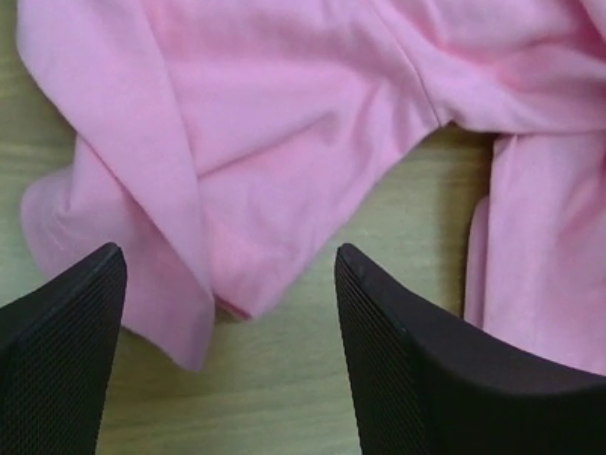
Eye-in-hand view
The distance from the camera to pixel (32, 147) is 0.184 m.
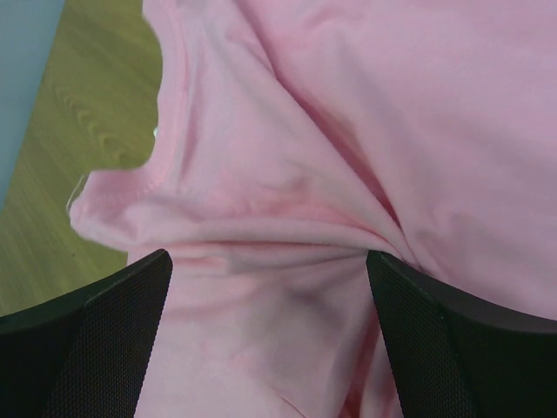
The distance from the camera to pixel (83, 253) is 0.287 m.
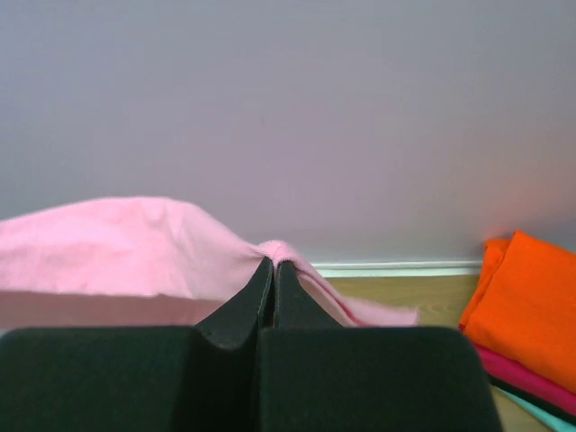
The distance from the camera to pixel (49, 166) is 0.569 m.
